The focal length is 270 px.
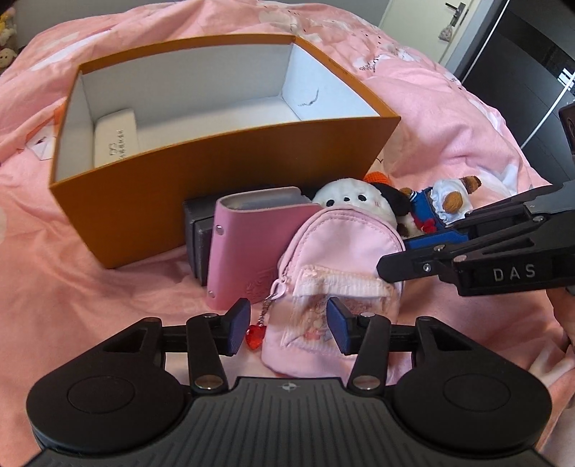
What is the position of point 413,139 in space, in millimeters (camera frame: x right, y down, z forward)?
(174, -138, 323)

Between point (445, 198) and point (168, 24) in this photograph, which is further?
point (168, 24)

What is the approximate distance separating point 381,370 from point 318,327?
96 millimetres

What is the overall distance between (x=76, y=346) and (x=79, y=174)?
0.367 feet

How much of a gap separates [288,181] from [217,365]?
19.0cm

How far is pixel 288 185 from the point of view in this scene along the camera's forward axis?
0.239 metres

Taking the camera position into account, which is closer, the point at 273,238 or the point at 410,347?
the point at 410,347

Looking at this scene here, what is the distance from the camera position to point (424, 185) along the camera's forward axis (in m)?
0.339

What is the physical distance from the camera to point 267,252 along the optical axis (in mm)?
179

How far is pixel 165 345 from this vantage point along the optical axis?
0.087m

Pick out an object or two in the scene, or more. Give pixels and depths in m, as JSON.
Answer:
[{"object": "pink wallet", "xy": [248, 247], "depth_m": 0.172}, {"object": "orange box", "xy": [223, 179], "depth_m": 0.191}, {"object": "dark case", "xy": [196, 234], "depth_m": 0.181}]

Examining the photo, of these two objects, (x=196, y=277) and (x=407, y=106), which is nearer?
(x=196, y=277)

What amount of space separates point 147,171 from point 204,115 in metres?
0.233

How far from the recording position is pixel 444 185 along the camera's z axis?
207mm

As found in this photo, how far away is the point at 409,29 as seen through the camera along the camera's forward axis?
165.2 cm

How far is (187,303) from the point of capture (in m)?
0.203

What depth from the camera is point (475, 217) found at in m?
0.150

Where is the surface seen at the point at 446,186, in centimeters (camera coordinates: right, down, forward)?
(14.1, -4.7, 20.6)
